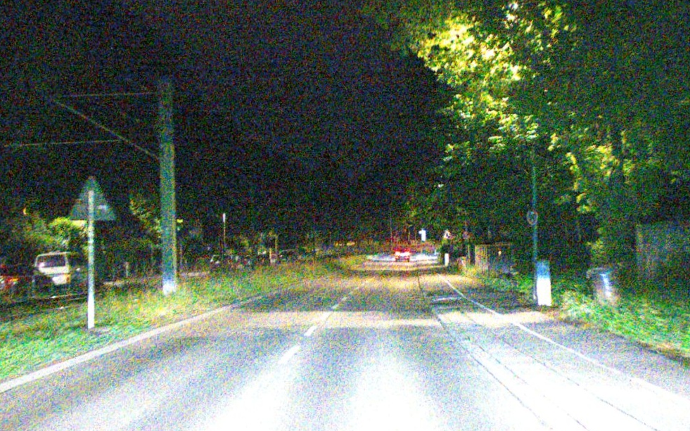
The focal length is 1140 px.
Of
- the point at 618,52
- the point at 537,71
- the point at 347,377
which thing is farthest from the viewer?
the point at 537,71

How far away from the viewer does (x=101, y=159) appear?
5689cm

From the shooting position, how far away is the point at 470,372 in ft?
48.6

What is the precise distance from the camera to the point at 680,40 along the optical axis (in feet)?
79.0

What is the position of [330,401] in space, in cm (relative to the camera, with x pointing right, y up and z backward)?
(-15, -186, -1188)

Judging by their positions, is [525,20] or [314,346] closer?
[314,346]

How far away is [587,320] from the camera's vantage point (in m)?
22.4

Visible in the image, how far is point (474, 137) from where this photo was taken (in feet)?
107

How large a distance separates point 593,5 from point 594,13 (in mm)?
179

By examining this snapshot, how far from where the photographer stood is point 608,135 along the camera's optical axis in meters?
28.7

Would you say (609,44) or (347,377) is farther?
(609,44)

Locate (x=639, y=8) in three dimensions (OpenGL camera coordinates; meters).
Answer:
(6.18, 4.13, -23.83)

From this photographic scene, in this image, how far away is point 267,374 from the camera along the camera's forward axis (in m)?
14.5

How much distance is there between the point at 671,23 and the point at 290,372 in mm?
12644

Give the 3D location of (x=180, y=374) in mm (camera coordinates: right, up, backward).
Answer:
(-2126, -1962, -14716)

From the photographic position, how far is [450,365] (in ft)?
52.0

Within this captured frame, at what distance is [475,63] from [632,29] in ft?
18.9

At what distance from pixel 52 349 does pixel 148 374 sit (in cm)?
250

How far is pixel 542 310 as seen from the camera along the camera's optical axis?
26884 mm

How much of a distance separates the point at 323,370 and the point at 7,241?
55514 millimetres

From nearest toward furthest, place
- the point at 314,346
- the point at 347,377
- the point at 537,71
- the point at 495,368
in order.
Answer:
the point at 347,377 → the point at 495,368 → the point at 314,346 → the point at 537,71

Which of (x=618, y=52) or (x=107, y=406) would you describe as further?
(x=618, y=52)

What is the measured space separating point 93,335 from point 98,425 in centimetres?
905
